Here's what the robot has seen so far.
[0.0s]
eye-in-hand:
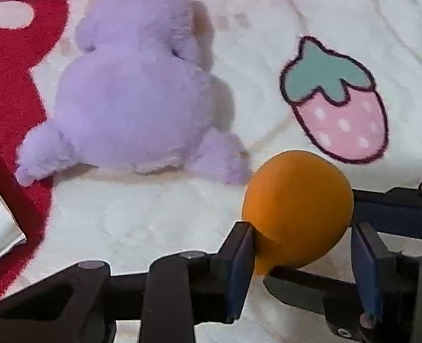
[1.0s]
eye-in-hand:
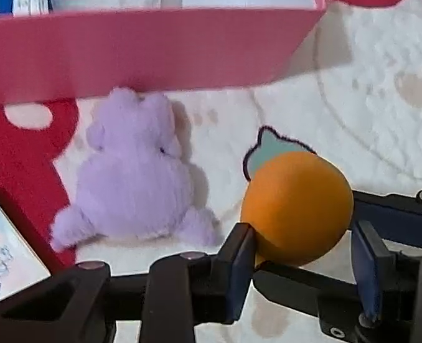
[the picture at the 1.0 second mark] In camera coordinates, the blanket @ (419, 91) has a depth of 41.1 centimeters.
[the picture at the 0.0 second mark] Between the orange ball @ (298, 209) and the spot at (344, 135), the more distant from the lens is the spot at (344, 135).
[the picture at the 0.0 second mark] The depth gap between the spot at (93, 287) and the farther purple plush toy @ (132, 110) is 12.5 centimeters.
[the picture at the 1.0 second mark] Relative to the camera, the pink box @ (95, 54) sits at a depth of 28.3 centimeters.
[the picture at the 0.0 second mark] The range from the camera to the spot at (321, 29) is 28.8 centimeters.
